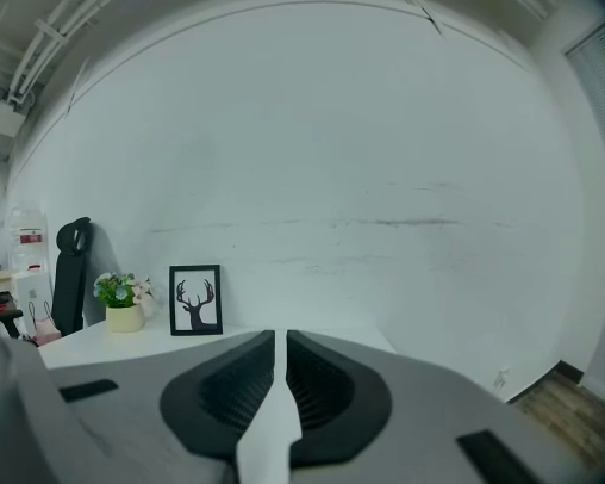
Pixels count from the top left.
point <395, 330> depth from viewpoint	19.6 in
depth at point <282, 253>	19.6 in
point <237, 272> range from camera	19.7 in
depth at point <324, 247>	19.5 in
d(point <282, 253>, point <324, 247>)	4.6 in
